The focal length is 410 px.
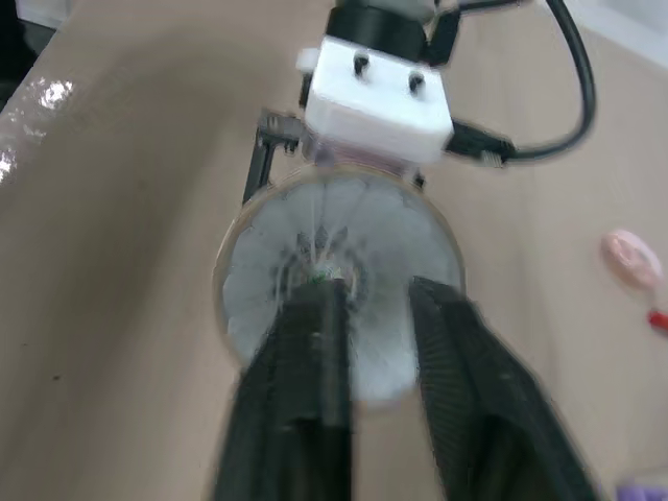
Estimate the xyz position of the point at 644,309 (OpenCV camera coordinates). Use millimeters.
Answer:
(266, 49, 352)

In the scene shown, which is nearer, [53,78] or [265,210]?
[265,210]

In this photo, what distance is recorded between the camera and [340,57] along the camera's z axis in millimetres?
125

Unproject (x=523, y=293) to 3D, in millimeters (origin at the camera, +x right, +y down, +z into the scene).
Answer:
(139, 30, 303)

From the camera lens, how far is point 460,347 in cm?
6.7

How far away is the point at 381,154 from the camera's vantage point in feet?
0.407

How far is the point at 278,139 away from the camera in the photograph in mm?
172

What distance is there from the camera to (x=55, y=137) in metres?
0.219

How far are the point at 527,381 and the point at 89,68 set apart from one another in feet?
0.927

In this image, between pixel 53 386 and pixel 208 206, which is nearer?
pixel 53 386

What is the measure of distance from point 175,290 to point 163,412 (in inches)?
2.30

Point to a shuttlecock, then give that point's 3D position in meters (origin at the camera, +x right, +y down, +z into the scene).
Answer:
[334, 261], at (0.000, 0.003, 0.123)

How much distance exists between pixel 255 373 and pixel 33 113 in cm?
23.7

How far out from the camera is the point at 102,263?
20.2 cm

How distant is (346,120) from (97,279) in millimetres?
152

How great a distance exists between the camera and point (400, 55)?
0.512 ft

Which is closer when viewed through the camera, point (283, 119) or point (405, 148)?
point (405, 148)

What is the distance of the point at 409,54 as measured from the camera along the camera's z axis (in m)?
0.158
